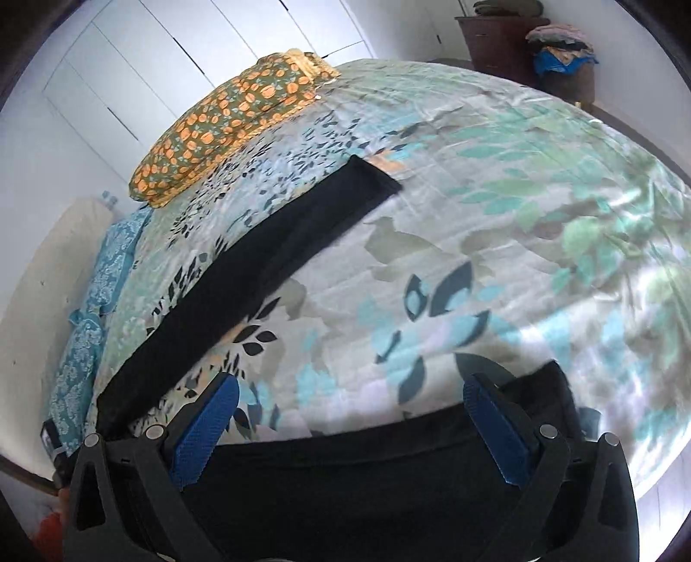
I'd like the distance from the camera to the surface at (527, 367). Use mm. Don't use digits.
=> one hundred fifty millimetres
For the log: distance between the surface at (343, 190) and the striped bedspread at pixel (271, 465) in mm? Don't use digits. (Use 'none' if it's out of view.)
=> none
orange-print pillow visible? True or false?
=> true
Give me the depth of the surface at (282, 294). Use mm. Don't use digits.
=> three hundred seven millimetres
